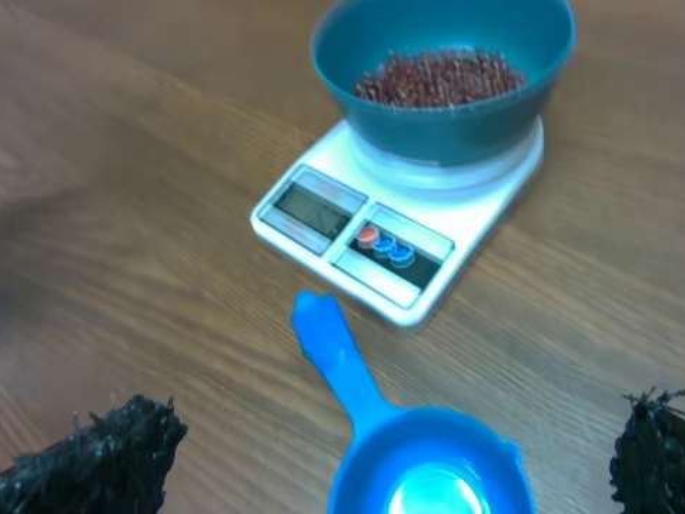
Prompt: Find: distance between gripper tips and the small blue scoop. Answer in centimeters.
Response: 15.1 cm.

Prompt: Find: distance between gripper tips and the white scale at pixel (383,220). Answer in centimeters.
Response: 23.1 cm.

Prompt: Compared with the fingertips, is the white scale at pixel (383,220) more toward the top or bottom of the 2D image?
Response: Top.

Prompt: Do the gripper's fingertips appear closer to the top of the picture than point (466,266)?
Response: No.

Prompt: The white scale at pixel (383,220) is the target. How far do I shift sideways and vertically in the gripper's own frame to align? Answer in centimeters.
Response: Left: 1.5 cm / down: 4.0 cm.

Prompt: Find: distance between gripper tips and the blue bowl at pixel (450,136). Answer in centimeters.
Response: 20.3 cm.

